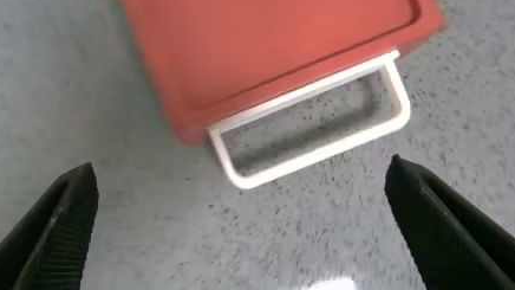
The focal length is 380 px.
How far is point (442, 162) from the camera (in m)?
0.325
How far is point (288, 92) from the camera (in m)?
0.262
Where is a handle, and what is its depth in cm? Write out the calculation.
Position in the image: (382, 62)
Edges: (220, 160), (403, 87)
Size in pixels = √((403 - 220)² + (160 - 87)²) = 197 px
True size ≈ 14.6 cm
Distance = focal length × true size / size in pixels = 380 × 14.6 / 197 = 28.2 cm
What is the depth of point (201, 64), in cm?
25.4
